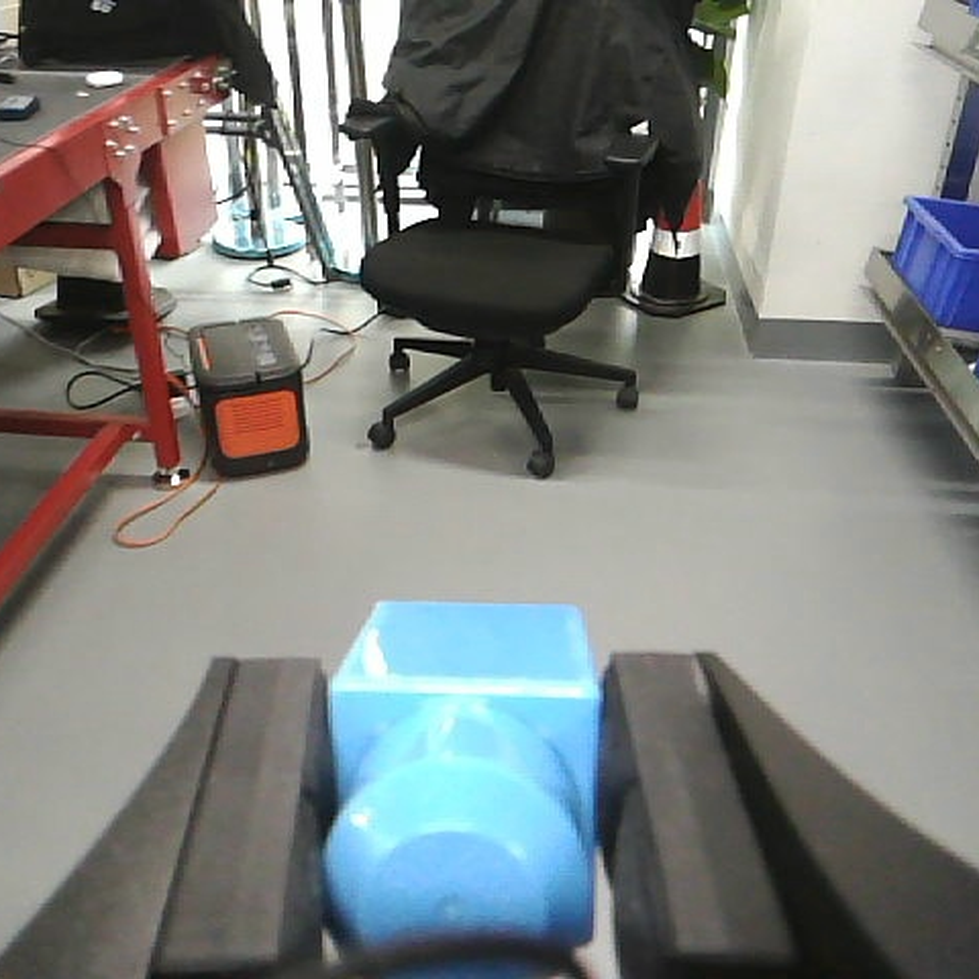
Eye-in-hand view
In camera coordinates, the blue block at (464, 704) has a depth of 0.104 metres.
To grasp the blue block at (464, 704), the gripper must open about 0.026 metres.
